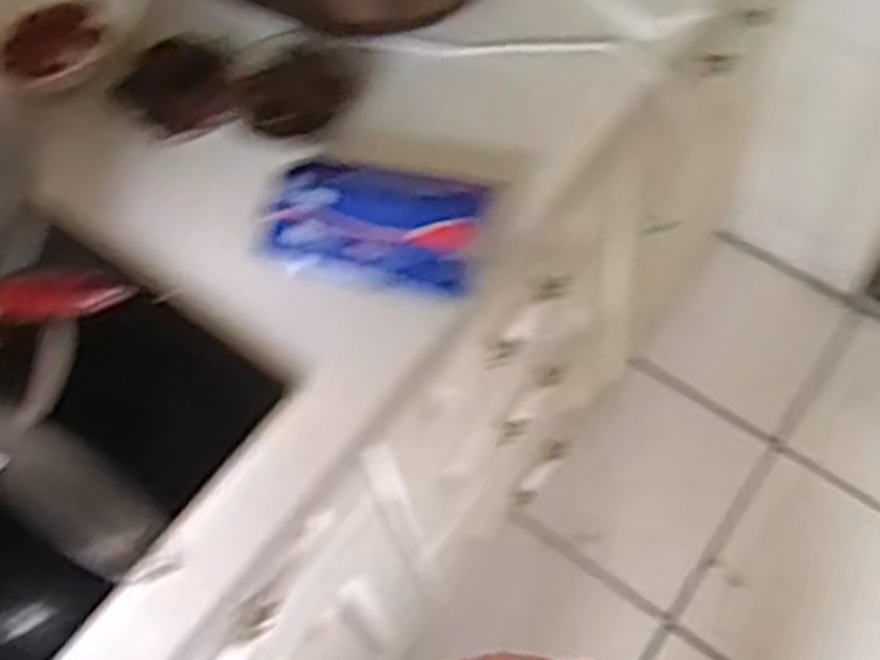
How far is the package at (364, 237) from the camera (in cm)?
80.1
